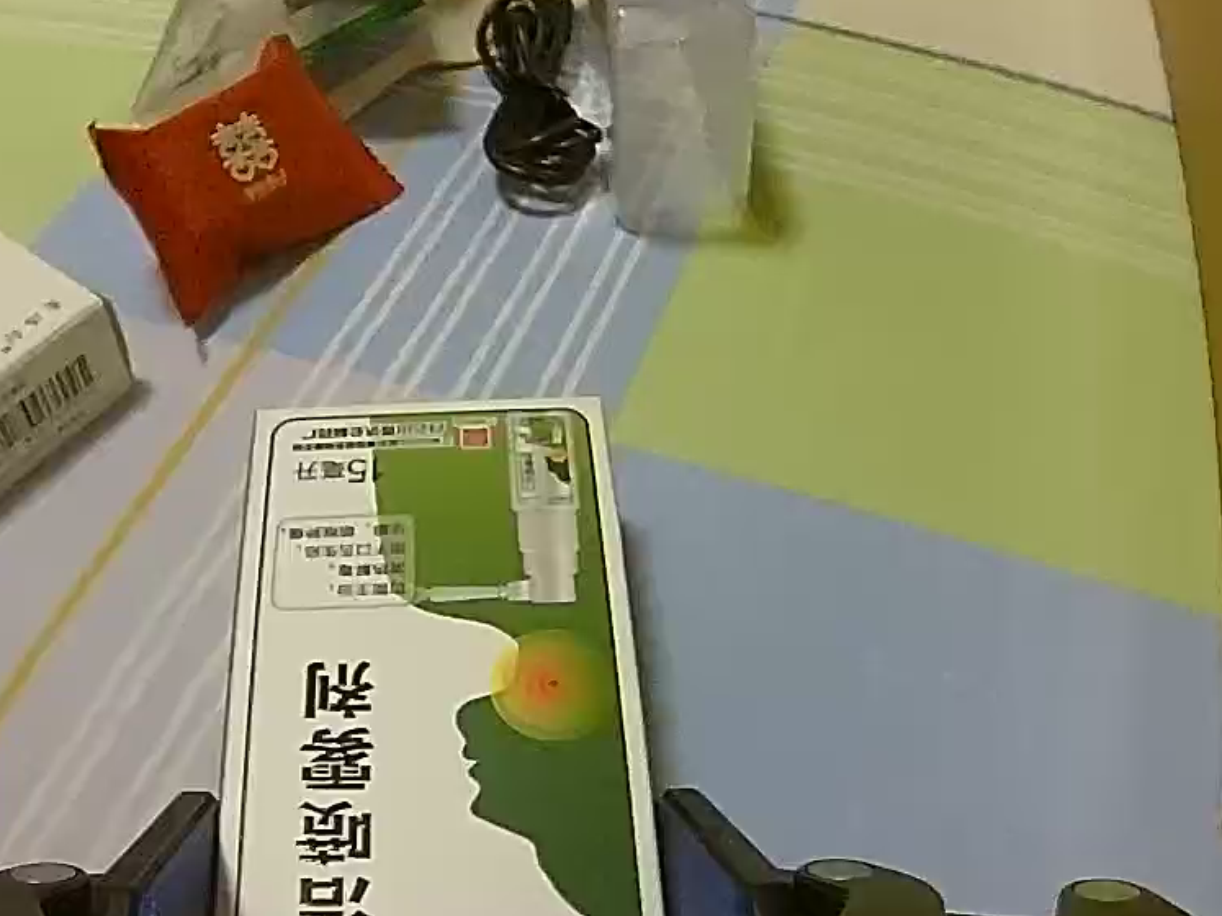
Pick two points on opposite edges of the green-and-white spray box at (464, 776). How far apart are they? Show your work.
True size ≈ 4.7 cm
Edge pixels: (221, 782), (647, 773)
Size in pixels = √((647 − 221)² + (782 − 773)²) = 426 px
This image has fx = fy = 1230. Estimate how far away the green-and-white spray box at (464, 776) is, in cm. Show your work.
Distance from the camera = focal length × true size / size in pixels = 1230 × 4.7 / 426 = 13.6 cm
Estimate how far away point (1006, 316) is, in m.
0.245
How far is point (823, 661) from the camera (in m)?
0.198
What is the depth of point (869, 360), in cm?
23.9
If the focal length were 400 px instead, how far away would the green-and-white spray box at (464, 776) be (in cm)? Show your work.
Distance from the camera = focal length × true size / size in pixels = 400 × 4.7 / 426 = 4.4 cm
